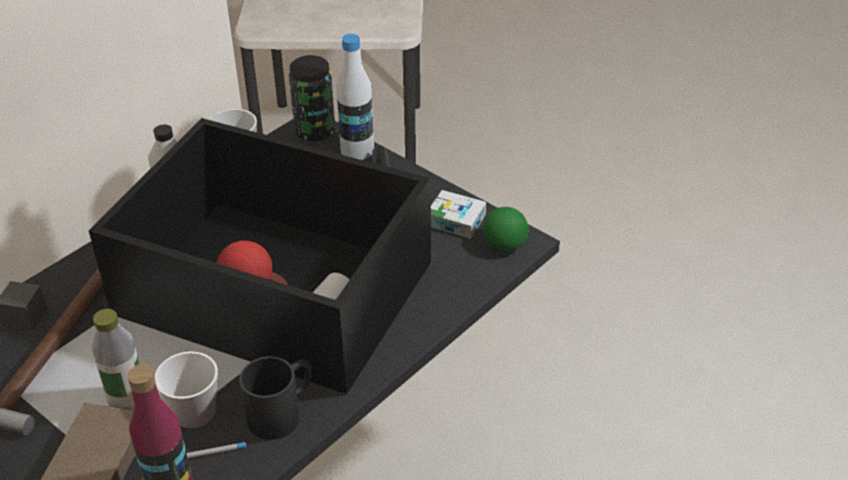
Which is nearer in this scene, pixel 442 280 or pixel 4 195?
pixel 442 280

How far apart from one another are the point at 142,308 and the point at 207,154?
29.6 centimetres

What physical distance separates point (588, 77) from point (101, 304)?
1.93 metres

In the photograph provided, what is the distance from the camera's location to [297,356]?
1.58m

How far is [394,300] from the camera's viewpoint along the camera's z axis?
5.484 ft

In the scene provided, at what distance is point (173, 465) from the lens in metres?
1.39

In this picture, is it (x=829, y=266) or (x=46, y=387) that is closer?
(x=46, y=387)

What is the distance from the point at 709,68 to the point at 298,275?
195.7 cm

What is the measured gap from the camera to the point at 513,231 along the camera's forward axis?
1762 mm

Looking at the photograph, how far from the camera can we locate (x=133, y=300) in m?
1.66

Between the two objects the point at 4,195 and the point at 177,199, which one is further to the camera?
the point at 4,195

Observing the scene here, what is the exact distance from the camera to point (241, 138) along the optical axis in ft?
5.82

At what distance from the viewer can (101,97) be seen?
2022 mm

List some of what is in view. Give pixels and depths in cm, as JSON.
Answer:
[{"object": "box", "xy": [457, 214], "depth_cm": 183.4}, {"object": "ball", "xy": [505, 229], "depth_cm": 176.1}]

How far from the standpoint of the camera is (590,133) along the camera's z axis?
308.6 centimetres

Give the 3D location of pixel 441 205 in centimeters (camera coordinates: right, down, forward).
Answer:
(2.9, -5.7, 185.2)

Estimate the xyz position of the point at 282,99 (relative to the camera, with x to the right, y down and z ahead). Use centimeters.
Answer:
(-39.9, -39.6, 317.2)

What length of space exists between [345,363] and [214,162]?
475mm
